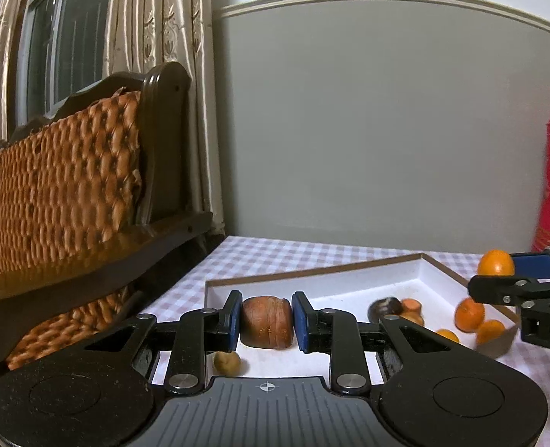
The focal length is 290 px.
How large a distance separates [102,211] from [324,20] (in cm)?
61.5

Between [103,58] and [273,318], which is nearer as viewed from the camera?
[273,318]

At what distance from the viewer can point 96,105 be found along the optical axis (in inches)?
21.00

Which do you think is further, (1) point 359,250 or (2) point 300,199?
(2) point 300,199

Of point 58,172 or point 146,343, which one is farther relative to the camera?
point 58,172

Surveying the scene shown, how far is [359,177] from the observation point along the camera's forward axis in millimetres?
571

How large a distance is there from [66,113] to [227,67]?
500 mm

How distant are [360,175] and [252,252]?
0.271m

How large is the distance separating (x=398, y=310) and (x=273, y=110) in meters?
0.473

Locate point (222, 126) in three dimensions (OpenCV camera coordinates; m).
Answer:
(-0.121, -0.228, 0.635)

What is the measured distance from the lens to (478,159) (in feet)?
1.549

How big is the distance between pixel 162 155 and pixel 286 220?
0.305 meters

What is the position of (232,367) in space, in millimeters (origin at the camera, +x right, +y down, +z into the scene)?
(-39, 133, 240)

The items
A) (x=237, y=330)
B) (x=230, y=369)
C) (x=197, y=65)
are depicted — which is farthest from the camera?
(x=197, y=65)

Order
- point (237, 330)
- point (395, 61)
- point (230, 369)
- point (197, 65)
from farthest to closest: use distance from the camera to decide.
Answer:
point (197, 65) → point (395, 61) → point (230, 369) → point (237, 330)

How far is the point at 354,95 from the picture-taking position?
527 mm

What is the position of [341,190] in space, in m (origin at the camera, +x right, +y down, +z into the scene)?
(0.139, -0.070, 0.591)

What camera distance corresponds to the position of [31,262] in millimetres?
623

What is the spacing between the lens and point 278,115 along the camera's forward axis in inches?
23.16

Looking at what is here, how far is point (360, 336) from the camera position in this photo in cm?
9.0

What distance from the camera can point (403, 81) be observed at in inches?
19.09

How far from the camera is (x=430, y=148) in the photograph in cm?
50.4

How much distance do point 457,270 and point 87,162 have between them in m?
0.782
